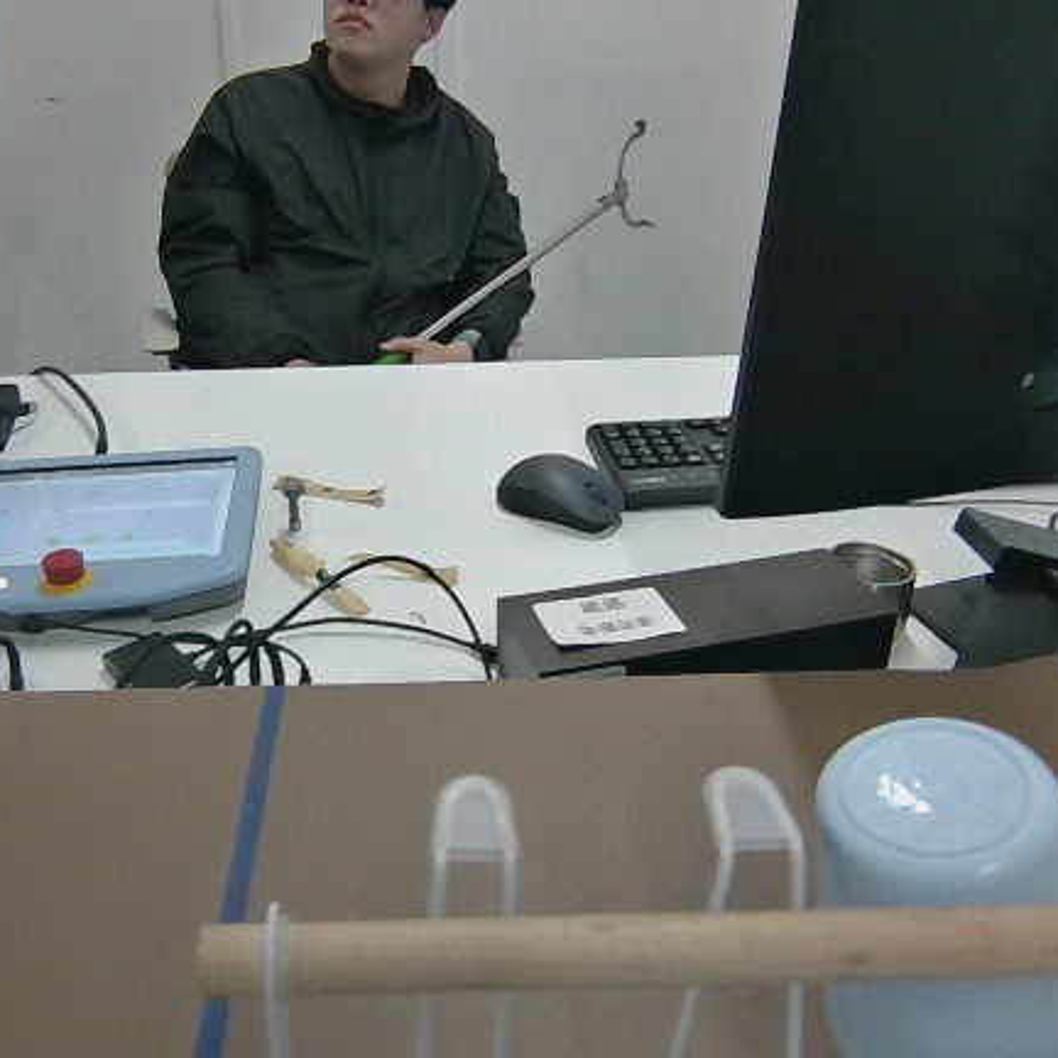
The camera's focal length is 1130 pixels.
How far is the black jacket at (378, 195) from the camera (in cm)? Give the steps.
True span ≈ 53.9 cm
Edges: (159, 247), (498, 167)
Span in pixels = √((498 - 159)² + (247 - 167)²) = 348 px
Distance = focal length · true span / span in pixels = 1130 · 53.9 / 348 = 175.0 cm
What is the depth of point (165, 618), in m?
0.804
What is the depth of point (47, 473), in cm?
95.8
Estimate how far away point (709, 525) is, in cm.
90.8
